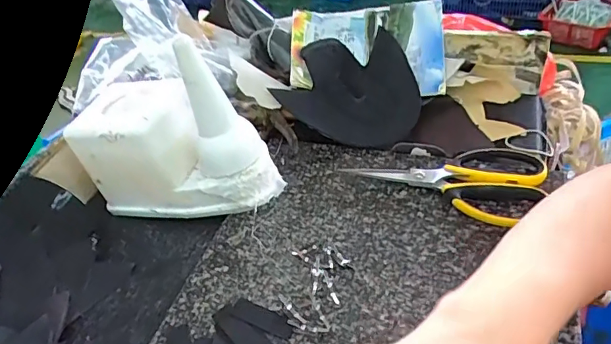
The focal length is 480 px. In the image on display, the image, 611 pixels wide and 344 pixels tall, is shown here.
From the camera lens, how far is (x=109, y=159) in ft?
1.709

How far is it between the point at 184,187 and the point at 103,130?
0.328ft

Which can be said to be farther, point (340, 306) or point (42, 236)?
point (42, 236)

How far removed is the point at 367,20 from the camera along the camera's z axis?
0.685 meters

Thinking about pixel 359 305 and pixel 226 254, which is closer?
pixel 359 305

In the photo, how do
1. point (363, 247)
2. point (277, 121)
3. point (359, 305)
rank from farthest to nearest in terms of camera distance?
point (277, 121), point (363, 247), point (359, 305)

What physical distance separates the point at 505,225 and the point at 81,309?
427mm

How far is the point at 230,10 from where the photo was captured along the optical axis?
0.677 metres

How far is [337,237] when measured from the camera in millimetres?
488

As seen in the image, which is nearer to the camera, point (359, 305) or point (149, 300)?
point (359, 305)

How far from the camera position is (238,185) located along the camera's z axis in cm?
51.6

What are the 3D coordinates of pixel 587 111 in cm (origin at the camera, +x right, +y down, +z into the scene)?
(45.9, -9.8, 78.8)

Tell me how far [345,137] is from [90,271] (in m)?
0.322

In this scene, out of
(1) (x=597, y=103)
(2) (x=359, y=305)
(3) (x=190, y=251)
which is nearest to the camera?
(2) (x=359, y=305)

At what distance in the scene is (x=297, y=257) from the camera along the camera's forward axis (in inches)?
18.62

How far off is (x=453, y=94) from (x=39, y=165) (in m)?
0.515

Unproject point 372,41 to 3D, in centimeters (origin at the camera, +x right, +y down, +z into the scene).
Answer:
(9.3, -18.1, 67.2)

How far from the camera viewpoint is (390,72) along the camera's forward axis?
2.016 feet

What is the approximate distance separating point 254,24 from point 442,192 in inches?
13.85

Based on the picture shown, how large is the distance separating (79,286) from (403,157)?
37.9 centimetres

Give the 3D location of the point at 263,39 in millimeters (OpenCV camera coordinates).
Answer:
(-58, -183, 669)

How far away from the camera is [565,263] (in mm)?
263

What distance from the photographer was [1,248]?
464 millimetres
